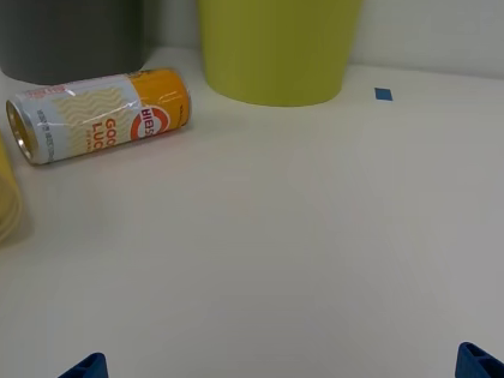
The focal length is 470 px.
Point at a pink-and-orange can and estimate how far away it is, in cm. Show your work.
Position in the image: (102, 118)
Edge pixels: (92, 81), (107, 147)
Apparent size = sqrt((107 - 92)^2 + (147 - 81)^2) = 68 px
Real size: about 5.3 cm
Depth = focal length * real size / apparent size = 470 * 5.3 / 68 = 36.6 cm
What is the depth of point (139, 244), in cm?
29.0
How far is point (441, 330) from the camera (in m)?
0.253
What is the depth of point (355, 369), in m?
0.228
